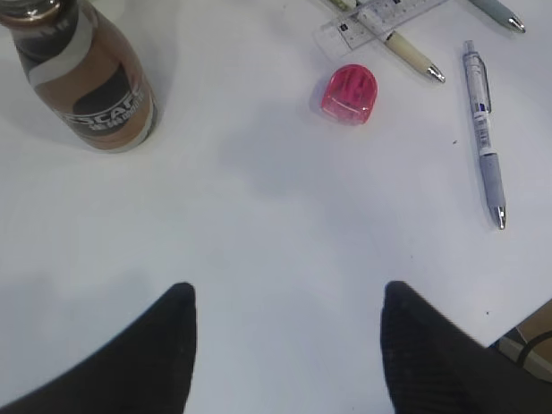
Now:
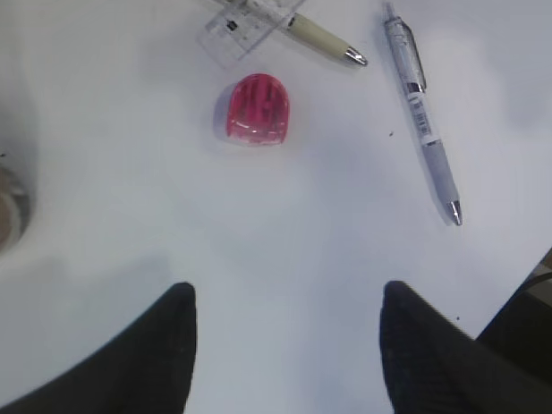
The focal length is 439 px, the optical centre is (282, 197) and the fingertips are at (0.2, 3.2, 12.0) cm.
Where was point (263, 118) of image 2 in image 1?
[353, 100]
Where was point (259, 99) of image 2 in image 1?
[353, 84]
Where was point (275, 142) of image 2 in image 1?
[358, 123]
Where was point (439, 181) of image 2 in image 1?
[490, 187]
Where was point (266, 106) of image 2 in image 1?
[357, 91]
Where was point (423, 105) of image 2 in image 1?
[487, 122]
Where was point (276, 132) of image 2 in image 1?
[360, 114]
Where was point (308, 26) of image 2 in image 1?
[402, 42]
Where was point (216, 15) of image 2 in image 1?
[331, 20]
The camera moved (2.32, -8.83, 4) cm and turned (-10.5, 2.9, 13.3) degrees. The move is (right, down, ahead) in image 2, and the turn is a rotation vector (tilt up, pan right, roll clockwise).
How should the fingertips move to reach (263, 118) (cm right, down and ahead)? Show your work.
Match in image 1: (353, 100)
Lens distortion: small
Corrected for the turn = (353, 100) rotated by (10.5, -2.9, -13.3) degrees = (299, 0)
Shift in y = 0 − 118 = -118 px
Pixels from centre = 0 − 197 = -197 px
Depth = (focal length × move down − pixels from centre × move ahead) ÷ shift = (439 × (-8.83) − (-197) × 4) ÷ (-118) = (-3876.37 − (-788)) ÷ (-118) = -3088.37 ÷ (-118) = 26.2 cm
Right of the camera = (x − centre x) × depth ÷ focal length = (263 − 282) × 26.2 ÷ 439 = -1.1 cm
Down from the camera = (y − centre y) × depth ÷ focal length = (118 − 197) × 26.2 ÷ 439 = -4.7 cm
From the fingertips = (right, down, depth) − fingertips = (-1.1, -4.7, 26.2) − (0.2, 3.2, 12.0) = (-1.3, -7.9, 14.2) cm
Between the fingers? no
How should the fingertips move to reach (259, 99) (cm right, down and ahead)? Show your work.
Match in image 1: (353, 84)
Lens distortion: small
Corrected for the turn = (353, 84) rotated by (10.5, -2.9, -13.3) degrees = (295, -17)
Shift in y = -17 − 99 = -116 px
Pixels from centre = -17 − 197 = -214 px
Depth = (focal length × move down − pixels from centre × move ahead) ÷ shift = (439 × (-8.83) − (-214) × 4) ÷ (-116) = (-3876.37 − (-856)) ÷ (-116) = -3020.37 ÷ (-116) = 26.0 cm
Right of the camera = (x − centre x) × depth ÷ focal length = (259 − 282) × 26.0 ÷ 439 = -1.4 cm
Down from the camera = (y − centre y) × depth ÷ focal length = (99 − 197) × 26.0 ÷ 439 = -5.8 cm
From the fingertips = (right, down, depth) − fingertips = (-1.4, -5.8, 26.0) − (0.2, 3.2, 12.0) = (-1.6, -9.0, 14.0) cm
Between the fingers? no
